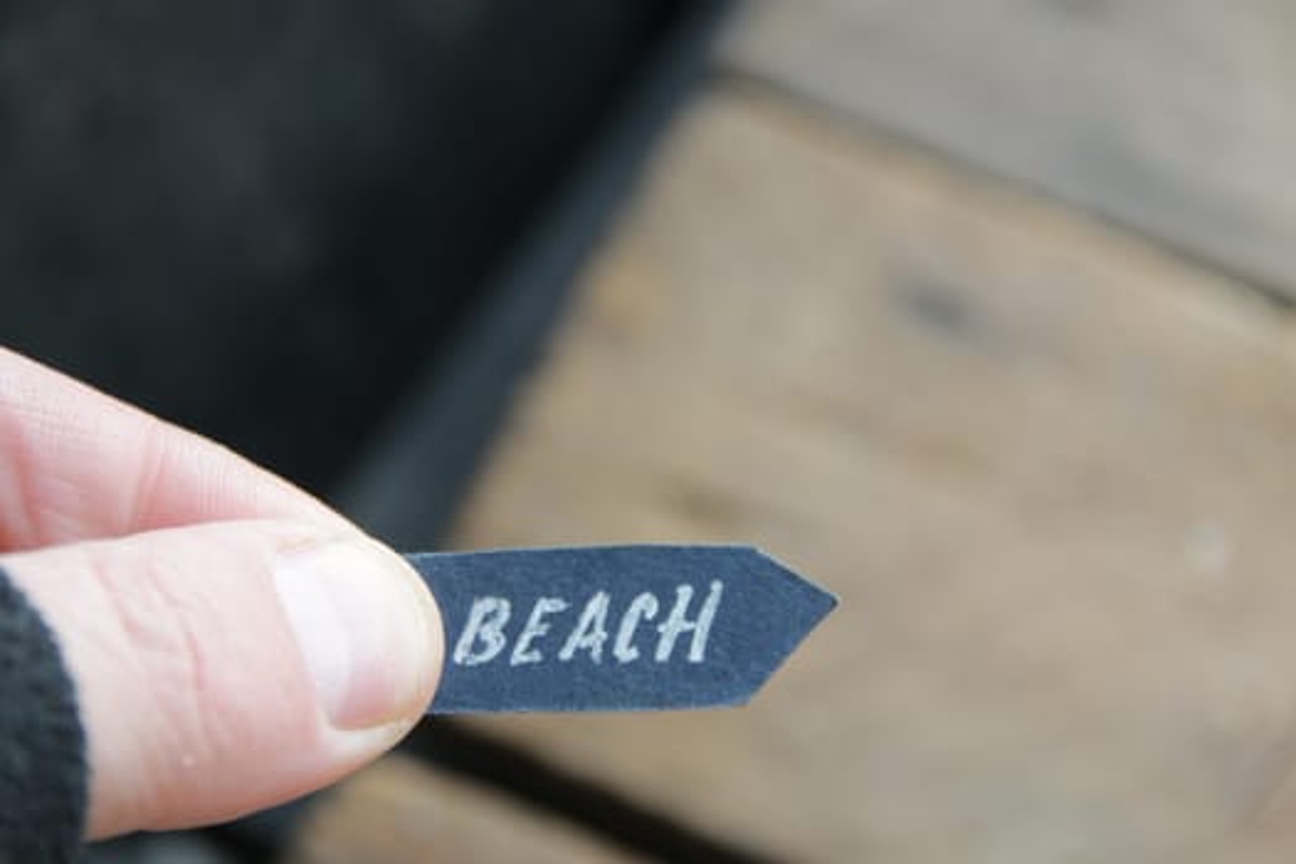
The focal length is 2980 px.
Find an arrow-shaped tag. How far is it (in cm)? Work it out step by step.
Pixel: (615, 625)
Opposite edges: (448, 635), (833, 606)
Apparent size = √((833 − 448)² + (635 − 606)²) = 386 px
Physical size ≈ 2.9 cm
Distance = focal length × physical size ÷ apparent size = 2980 × 2.9 ÷ 386 = 22.4 cm
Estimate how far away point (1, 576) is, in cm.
20.9
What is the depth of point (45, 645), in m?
0.21
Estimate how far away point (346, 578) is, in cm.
22.4
